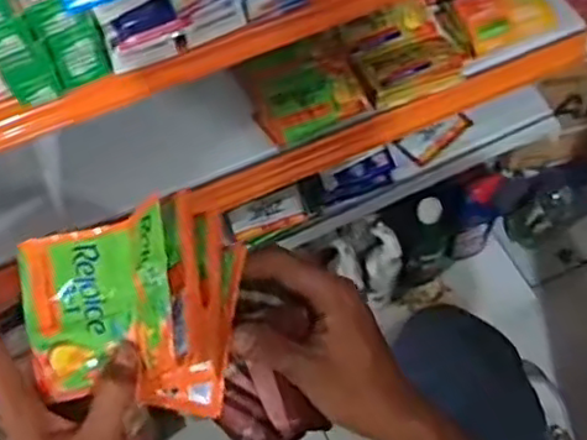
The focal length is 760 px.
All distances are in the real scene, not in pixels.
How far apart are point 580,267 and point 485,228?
10.90 inches

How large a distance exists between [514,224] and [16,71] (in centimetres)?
106.6

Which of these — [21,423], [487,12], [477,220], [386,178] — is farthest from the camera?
[477,220]

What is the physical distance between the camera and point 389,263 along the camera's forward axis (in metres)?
1.03

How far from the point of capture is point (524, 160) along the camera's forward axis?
1128 mm

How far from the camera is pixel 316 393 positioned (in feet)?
1.47

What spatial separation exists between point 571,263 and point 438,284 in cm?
31.3

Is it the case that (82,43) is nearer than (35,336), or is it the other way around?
(35,336)

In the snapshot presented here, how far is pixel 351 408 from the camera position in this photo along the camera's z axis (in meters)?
0.45

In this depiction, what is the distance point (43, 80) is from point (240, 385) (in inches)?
9.26

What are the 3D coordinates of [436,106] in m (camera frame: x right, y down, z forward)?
(0.142, -0.112, 0.757)

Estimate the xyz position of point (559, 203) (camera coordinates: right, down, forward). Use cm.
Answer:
(42.9, -2.7, 123.6)

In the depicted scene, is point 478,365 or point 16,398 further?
point 478,365

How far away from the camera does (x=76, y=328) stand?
0.44 m

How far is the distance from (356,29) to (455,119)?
0.20 meters

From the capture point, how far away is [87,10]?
464 mm

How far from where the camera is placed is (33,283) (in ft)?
1.45

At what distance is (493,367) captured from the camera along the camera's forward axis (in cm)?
79.5

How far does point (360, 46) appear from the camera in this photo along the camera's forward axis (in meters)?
0.77

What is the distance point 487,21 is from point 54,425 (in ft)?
1.89

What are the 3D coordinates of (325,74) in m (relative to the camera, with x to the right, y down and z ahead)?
(0.030, -0.138, 0.724)

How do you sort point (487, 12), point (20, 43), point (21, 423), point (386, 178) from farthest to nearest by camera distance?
point (386, 178), point (487, 12), point (20, 43), point (21, 423)

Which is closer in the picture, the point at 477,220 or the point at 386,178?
the point at 386,178
